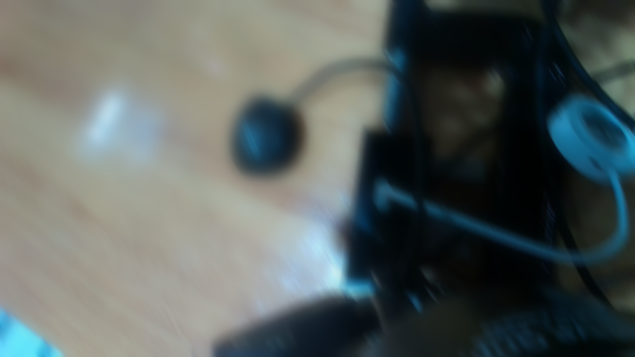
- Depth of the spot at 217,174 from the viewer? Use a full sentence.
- The camera sees the spot at 217,174 at a depth of 36.6 centimetres.
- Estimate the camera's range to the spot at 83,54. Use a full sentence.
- Measured from the camera, the spot at 83,54 is 39.2 centimetres away.
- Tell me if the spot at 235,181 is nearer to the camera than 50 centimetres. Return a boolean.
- true
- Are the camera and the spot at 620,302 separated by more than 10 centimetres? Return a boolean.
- true
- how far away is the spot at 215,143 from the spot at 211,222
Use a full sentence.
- In the real scene, the spot at 211,222 and the spot at 215,143 are separated by 6.5 centimetres, point to point.
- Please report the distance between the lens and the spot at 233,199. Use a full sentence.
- The estimated depth of the spot at 233,199 from the camera is 36.3 centimetres.
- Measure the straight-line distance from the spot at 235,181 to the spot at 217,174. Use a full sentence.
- In the real scene, the spot at 235,181 and the spot at 217,174 are separated by 1.6 centimetres, point to point.
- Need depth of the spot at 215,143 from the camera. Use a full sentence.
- Judging by eye, the spot at 215,143 is 36.9 centimetres from the camera.
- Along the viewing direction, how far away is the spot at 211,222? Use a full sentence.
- In camera coordinates, the spot at 211,222 has a depth of 36.4 centimetres.
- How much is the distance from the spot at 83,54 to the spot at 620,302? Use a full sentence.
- A string stretched from the spot at 83,54 to the spot at 620,302 would measure 46.6 centimetres.
